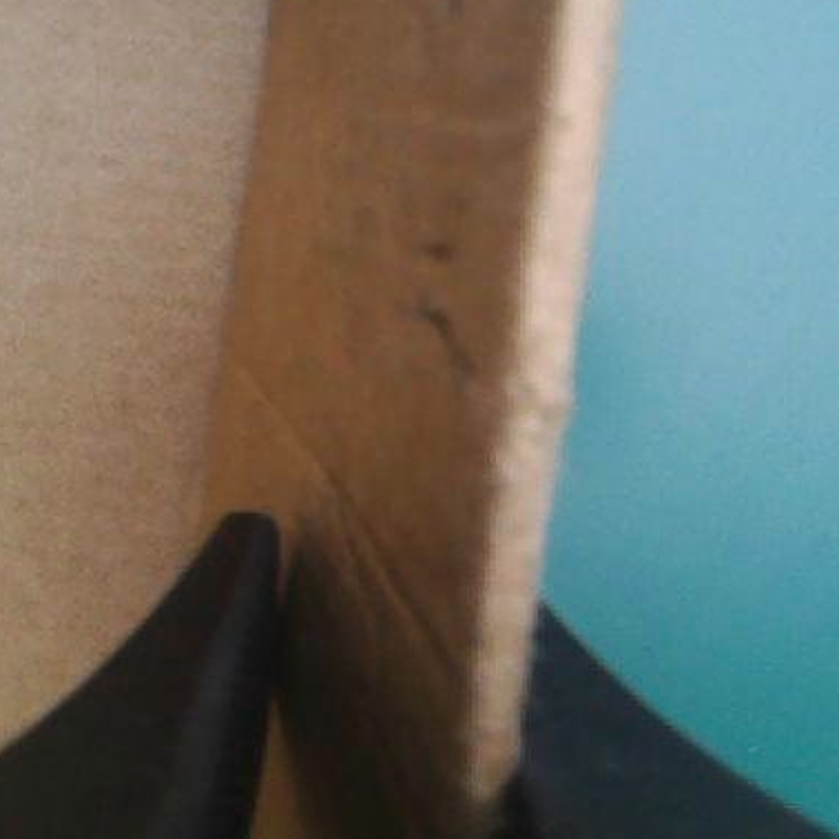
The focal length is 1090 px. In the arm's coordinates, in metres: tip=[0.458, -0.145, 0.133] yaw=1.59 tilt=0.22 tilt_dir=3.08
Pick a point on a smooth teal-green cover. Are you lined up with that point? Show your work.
Smooth teal-green cover: at (800, 523)
Going straight down, the gripper lands at: (350, 592)
Error right in the image ≈ 0.080 m
Error up in the image ≈ -0.014 m (as if seen from straight overhead; perspective puts the point's pixel above the landing spot)
Image right, in the arm's axes = (cos(yaw), sin(yaw)) = (cos(1.59), sin(1.59)) = (-0.019, 1.000)
Image up, in the arm's axes = (-sin(yaw), cos(yaw)) = (-1.000, -0.019)
Move = error right × image right + error up × image up = 0.080 × (-0.019, 1.000) + (-0.014) × (-1.000, -0.019) = (0.012, 0.080) m
New position = tip + move = (0.458, -0.145) + (0.012, 0.080) = (0.470, -0.065) m
Distance to move = √(0.012² + 0.080²) = 0.081 m
Lined up (within 0.02 m)? 0.081 ≥ 0.02, so no
